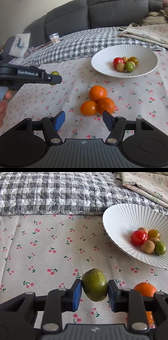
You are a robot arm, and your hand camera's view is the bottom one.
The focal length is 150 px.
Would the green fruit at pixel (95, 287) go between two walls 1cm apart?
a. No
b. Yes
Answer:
a
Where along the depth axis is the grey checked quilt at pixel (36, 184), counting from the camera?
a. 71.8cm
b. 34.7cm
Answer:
b
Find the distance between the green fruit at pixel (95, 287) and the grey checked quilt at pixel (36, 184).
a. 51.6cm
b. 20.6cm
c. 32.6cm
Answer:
c
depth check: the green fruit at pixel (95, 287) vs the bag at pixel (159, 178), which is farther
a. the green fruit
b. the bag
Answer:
b
